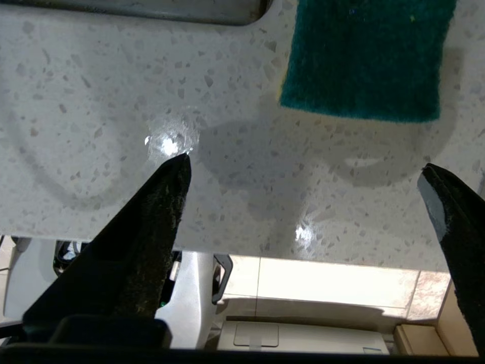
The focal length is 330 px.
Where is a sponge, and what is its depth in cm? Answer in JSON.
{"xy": [366, 61], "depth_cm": 11.8}
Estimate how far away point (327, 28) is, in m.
0.11
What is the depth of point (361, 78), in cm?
11.9
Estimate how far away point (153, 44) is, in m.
0.13
